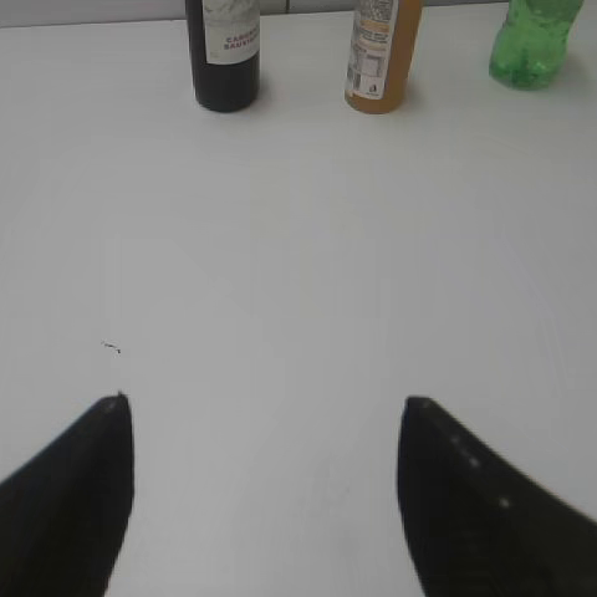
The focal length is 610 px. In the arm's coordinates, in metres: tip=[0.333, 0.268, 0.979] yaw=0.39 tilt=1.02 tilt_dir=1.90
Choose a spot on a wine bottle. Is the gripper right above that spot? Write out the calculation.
Wine bottle: pixel (223, 25)
Where the gripper would land: below the picture
Offset right in the picture ≈ -0.016 m
Offset up in the picture ≈ 0.406 m
Picture right, in the arm's axes = (cos(yaw), sin(yaw)) = (cos(0.39), sin(0.39)) = (0.925, 0.380)
Picture up, in the arm's axes = (-sin(yaw), cos(yaw)) = (-0.380, 0.925)
Move = offset right × picture right + offset up × picture up = -0.016 × (0.925, 0.380) + 0.406 × (-0.380, 0.925) = (-0.169, 0.369) m
Target = tip + move = (0.333, 0.268) + (-0.169, 0.369) = (0.164, 0.637) m
Distance to move = √((-0.169)² + 0.369²) = 0.406 m
Lined up (within 0.02 m)? 0.406 ≥ 0.02, so no
